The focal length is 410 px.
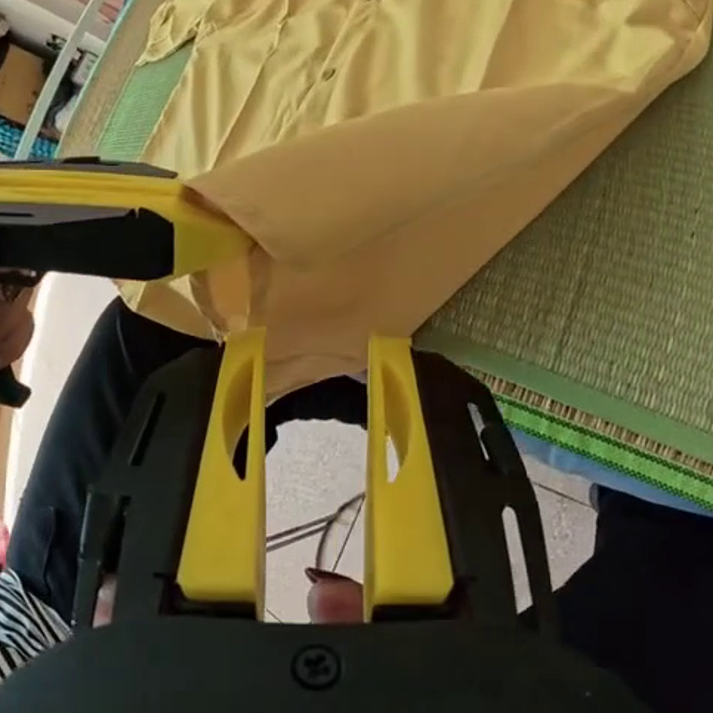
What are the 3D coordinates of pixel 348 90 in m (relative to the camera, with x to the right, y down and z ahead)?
(-0.003, -0.199, 0.276)

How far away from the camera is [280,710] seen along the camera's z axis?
0.130 feet

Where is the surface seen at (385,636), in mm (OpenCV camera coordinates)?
(4, 38, 49)

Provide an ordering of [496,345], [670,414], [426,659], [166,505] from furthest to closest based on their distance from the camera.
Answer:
[496,345] → [670,414] → [166,505] → [426,659]

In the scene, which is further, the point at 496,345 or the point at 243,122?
the point at 243,122

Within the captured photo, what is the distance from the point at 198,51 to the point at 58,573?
55.8cm

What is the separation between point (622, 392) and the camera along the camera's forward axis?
0.171 metres

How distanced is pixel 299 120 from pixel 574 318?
0.250m

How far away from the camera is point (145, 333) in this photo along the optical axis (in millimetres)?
343

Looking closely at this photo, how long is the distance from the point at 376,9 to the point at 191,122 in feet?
0.740

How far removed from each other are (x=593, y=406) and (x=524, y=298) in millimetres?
63

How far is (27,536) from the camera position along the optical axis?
0.252 metres

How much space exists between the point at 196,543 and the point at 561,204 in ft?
0.711

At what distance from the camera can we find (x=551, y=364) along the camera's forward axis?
0.190 meters

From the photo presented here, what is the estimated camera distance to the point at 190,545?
2.45 inches

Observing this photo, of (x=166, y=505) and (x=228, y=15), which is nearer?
(x=166, y=505)

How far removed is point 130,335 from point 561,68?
0.388 m

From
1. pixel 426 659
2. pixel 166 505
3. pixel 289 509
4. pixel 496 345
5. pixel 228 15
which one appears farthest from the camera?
pixel 289 509

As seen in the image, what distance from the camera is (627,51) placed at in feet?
0.574

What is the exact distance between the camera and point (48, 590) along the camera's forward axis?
0.732 feet

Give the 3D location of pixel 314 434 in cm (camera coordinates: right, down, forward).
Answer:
(-8.4, 15.7, 82.8)

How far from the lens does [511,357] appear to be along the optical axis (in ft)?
0.657

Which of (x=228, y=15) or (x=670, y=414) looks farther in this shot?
(x=228, y=15)
